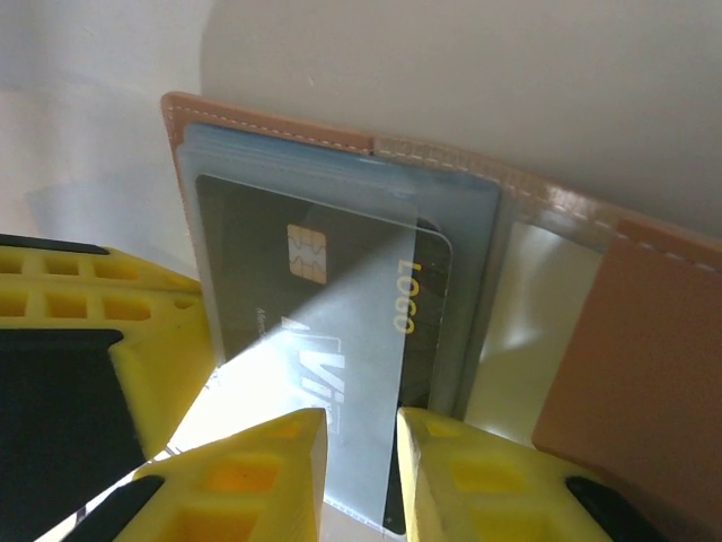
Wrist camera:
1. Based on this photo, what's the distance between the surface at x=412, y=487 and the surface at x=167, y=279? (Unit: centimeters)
About 9 centimeters apart.
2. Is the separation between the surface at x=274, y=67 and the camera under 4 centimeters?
no
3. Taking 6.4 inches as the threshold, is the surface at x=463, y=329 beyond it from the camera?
no
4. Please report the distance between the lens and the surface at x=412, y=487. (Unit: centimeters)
Looks like 8 centimeters.
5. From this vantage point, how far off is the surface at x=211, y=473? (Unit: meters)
Close to 0.07 meters.
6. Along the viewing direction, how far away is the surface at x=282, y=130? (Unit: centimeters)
Approximately 9 centimeters.
